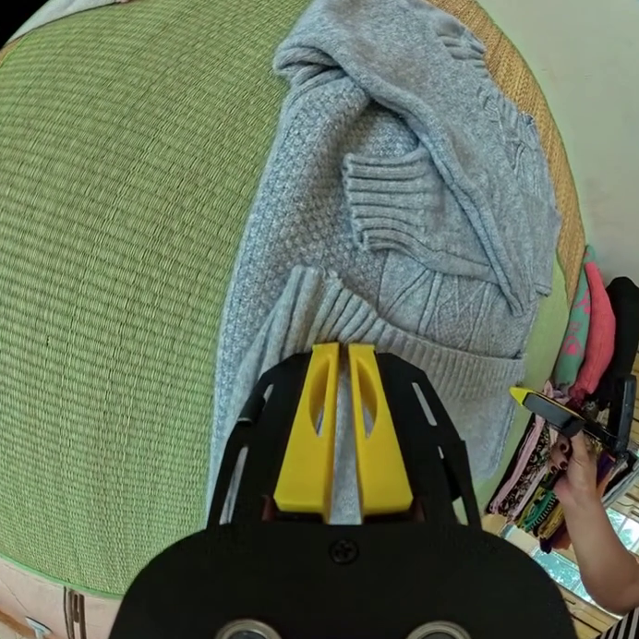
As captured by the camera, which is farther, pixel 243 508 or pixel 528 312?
pixel 528 312

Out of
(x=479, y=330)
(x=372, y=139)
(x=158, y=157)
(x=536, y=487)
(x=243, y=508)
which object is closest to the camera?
(x=243, y=508)

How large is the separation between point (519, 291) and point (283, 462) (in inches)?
10.59

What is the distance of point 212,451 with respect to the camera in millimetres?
127

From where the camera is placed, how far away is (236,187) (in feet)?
0.379

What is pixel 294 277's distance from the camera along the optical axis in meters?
0.124

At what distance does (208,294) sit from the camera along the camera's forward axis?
0.119 metres

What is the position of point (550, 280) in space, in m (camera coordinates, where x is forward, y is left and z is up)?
(0.267, -0.312, 0.066)

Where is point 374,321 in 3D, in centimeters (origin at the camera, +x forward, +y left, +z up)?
(15.3, -3.3, -0.1)

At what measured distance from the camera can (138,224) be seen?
98mm

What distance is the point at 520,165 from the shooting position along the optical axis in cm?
20.2

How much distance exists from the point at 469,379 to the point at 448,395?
3.1cm

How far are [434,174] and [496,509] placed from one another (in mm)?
686

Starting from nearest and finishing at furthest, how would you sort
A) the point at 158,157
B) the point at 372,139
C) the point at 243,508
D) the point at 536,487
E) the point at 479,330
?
the point at 243,508
the point at 158,157
the point at 372,139
the point at 479,330
the point at 536,487

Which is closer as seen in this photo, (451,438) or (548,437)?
(451,438)

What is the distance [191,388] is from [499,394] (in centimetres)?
32.1

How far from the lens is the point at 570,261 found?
375mm

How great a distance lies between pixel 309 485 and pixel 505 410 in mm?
341

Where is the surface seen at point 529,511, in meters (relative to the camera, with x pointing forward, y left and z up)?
(0.351, -0.470, -0.417)

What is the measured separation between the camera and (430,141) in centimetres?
13.0

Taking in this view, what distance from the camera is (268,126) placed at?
114mm

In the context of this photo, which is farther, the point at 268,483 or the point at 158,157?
the point at 158,157

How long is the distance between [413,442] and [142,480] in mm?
150
